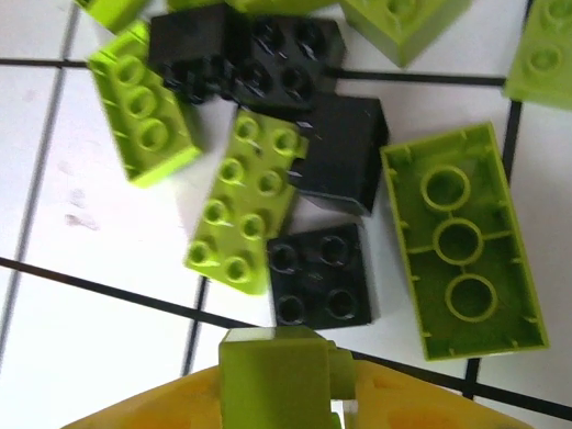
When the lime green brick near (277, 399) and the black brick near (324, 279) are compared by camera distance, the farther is the black brick.
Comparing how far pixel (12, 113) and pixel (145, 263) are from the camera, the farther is pixel (12, 113).
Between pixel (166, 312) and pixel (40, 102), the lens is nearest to pixel (166, 312).
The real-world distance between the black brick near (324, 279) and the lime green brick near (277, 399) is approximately 6.9 cm.
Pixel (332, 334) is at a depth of 15.0 cm.
